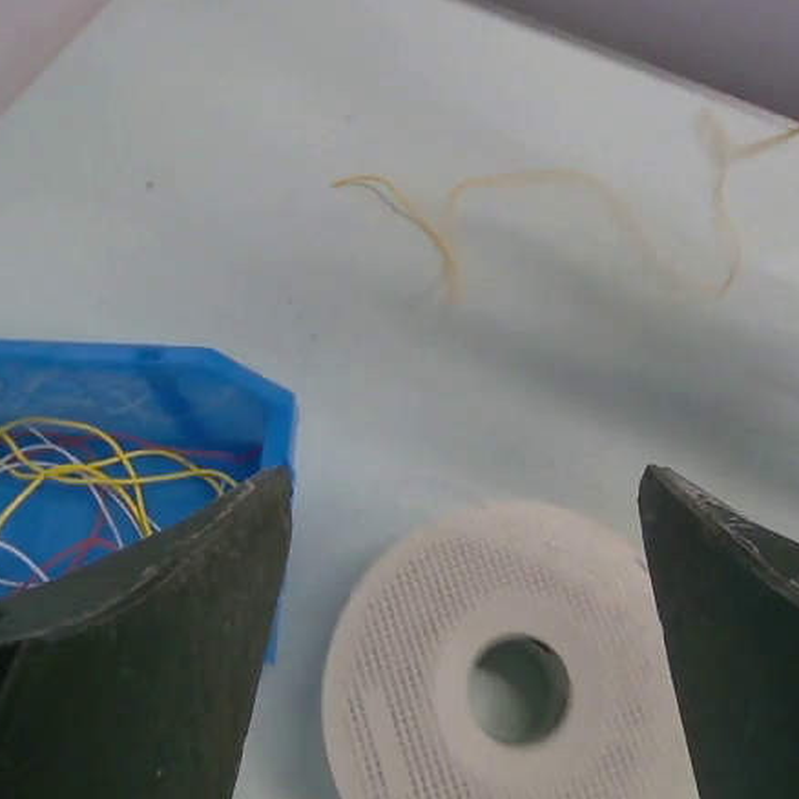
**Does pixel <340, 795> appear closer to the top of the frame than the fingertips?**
No

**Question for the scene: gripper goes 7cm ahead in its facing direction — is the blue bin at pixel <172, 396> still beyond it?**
Yes

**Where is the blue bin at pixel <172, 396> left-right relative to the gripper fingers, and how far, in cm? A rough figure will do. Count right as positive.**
-17

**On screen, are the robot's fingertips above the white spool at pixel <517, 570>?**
Yes

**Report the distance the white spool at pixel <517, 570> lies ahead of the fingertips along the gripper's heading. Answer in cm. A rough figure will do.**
9

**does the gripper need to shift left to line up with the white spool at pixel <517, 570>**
No

